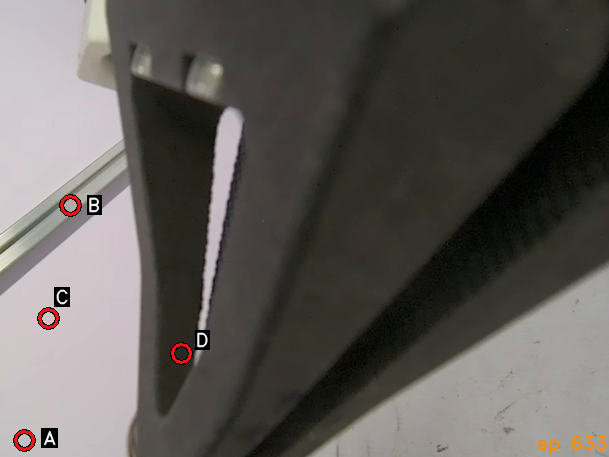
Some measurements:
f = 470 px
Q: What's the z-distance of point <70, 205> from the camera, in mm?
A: 491 mm.
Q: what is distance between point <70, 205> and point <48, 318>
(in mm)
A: 122 mm.
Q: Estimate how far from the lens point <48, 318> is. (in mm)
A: 466 mm.
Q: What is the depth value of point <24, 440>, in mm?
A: 423 mm.
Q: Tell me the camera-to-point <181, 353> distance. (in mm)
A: 77 mm.
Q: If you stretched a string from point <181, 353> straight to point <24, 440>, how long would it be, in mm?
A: 473 mm.
